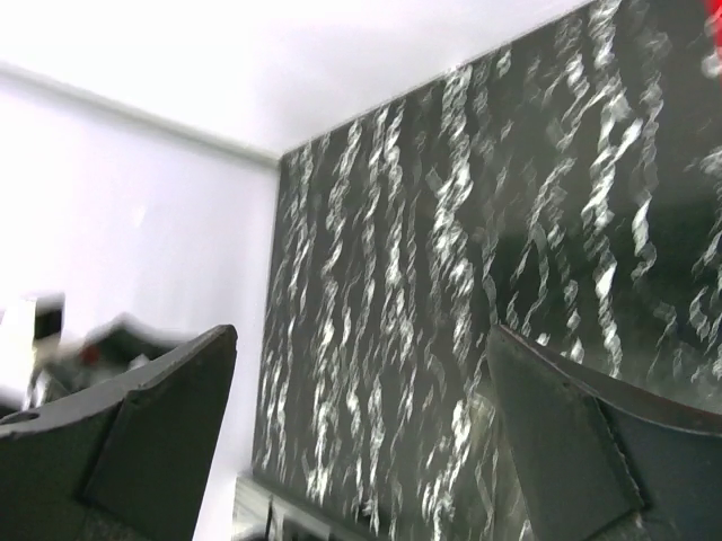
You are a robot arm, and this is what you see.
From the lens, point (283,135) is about 0.946 m away.
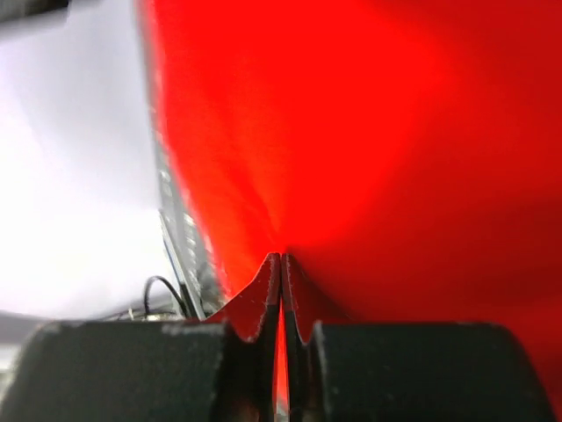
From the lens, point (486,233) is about 0.089 m away.
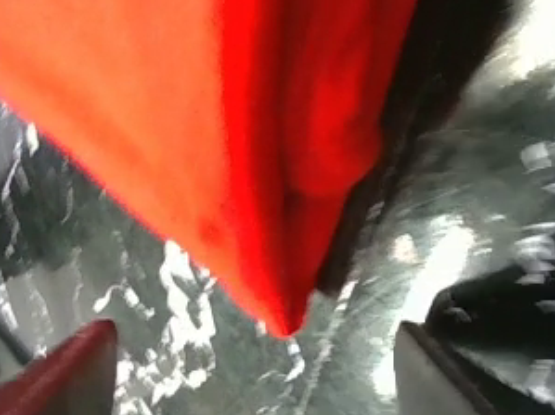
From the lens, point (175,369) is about 0.261 m away.
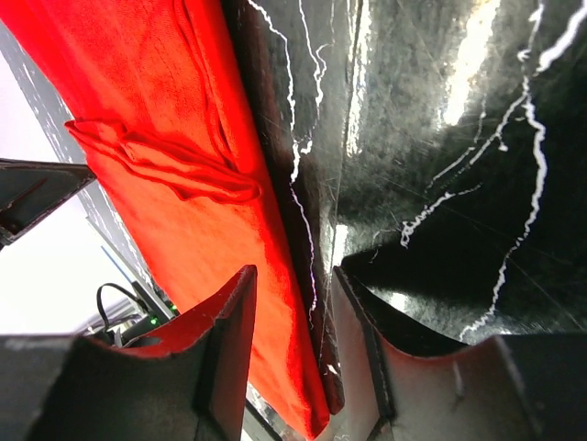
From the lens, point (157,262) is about 0.343 m away.
